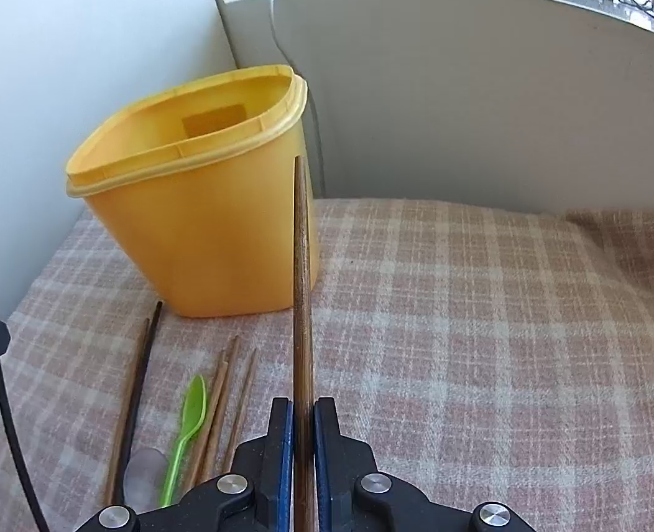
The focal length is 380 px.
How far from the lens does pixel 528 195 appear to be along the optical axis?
0.32 m

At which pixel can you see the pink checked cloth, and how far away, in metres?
[528,370], 0.202 metres

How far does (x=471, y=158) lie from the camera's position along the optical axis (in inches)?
13.62

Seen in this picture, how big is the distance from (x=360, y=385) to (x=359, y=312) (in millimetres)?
55

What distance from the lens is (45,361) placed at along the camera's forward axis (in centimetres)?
26.3

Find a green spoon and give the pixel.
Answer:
[186,432]

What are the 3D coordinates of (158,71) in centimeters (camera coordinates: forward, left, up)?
(42.7, 21.6, 26.5)

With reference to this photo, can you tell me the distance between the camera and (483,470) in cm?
16.6

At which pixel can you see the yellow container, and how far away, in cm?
[199,208], 18.8 cm

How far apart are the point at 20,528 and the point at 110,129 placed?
29.6 cm

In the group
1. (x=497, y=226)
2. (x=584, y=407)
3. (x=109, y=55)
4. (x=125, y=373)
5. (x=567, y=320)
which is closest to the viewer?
(x=584, y=407)

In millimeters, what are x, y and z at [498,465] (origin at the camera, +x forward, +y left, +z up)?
(166, -92, -101)

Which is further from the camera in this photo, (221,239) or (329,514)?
(221,239)

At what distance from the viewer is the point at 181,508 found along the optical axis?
6.2cm

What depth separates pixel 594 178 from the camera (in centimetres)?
25.9

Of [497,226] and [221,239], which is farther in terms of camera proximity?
[497,226]

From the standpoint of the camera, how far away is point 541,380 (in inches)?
7.70

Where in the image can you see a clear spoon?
(143, 473)

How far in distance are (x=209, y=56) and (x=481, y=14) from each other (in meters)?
0.38

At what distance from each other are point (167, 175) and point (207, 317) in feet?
0.42

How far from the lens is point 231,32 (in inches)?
18.24
